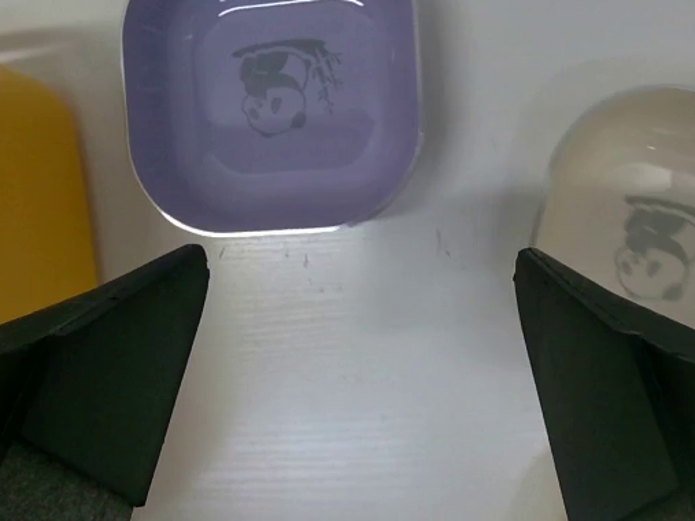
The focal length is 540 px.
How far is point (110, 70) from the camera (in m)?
0.298
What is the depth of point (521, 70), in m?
0.267
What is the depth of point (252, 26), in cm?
28.5
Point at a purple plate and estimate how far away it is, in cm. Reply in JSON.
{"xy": [272, 69], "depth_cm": 28.4}
